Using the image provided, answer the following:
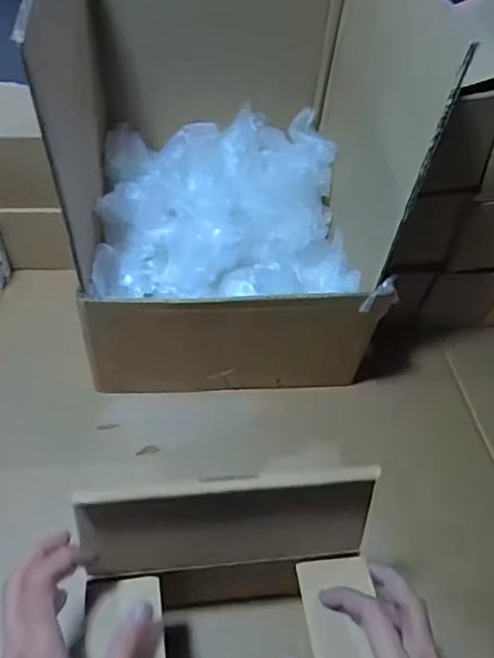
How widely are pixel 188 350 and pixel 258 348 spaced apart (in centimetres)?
9.6

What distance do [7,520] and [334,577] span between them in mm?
319

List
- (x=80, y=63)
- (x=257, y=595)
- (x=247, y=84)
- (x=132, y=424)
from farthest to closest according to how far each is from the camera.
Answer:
(x=247, y=84)
(x=132, y=424)
(x=80, y=63)
(x=257, y=595)

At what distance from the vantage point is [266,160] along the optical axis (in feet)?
2.280

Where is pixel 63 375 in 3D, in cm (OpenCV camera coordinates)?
(-20.8, 5.3, 58.2)

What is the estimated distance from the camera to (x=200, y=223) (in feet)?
1.828

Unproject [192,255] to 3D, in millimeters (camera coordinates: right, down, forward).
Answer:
(-56, -73, 542)

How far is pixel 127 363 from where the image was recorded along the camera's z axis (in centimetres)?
56.8

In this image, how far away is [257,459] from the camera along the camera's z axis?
570 mm

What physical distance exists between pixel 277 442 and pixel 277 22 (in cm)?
46.5

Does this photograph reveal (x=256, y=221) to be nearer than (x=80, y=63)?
No

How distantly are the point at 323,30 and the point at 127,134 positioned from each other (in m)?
0.251

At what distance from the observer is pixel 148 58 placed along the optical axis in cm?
62.3

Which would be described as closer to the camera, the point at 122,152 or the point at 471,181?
the point at 471,181

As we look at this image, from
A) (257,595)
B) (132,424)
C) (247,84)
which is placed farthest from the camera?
(247,84)

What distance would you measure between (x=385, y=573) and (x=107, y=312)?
1.108 feet

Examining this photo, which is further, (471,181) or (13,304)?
(13,304)

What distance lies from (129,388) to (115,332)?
3.23 inches

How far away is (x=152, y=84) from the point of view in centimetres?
63.9

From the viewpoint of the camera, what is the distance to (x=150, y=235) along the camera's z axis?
0.550 m

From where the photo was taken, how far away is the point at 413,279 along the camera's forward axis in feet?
2.174

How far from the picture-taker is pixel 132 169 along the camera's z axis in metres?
0.634

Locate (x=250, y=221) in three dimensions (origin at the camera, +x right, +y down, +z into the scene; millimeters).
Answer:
(2, -119, 614)
